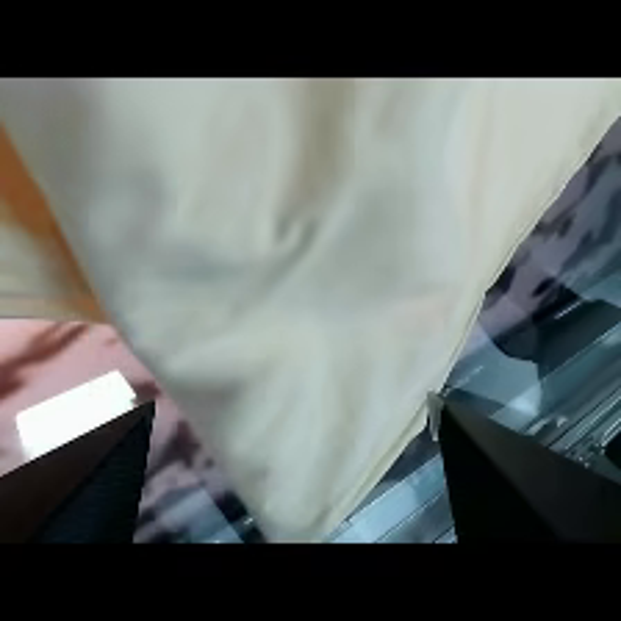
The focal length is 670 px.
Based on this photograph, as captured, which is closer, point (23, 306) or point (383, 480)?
point (23, 306)

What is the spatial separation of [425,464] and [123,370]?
7.83 inches

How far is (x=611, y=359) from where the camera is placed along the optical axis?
0.489m

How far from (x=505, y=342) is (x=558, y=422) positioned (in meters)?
0.115

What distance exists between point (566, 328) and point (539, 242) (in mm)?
90

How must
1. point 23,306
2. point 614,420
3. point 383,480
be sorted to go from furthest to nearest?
point 614,420
point 383,480
point 23,306

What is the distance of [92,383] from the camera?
0.227 m

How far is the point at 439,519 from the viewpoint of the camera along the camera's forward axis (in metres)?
0.414

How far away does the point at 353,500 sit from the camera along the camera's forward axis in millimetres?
329

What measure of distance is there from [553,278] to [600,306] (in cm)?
7.0

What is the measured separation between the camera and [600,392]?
0.504 meters

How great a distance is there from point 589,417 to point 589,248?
0.495ft

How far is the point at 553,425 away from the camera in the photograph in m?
0.470

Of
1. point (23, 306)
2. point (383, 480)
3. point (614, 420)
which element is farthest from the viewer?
point (614, 420)

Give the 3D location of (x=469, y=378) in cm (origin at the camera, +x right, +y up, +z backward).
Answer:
(10.5, -3.3, -38.7)

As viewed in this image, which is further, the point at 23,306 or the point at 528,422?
the point at 528,422

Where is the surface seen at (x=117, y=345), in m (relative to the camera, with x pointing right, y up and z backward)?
(-0.058, -0.008, -0.226)

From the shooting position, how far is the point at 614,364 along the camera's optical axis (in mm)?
497

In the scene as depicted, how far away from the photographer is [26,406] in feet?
0.711

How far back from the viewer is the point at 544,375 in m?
0.433

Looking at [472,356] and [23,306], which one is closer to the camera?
[23,306]

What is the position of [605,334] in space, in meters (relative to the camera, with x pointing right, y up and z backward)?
(0.219, -0.009, -0.461)
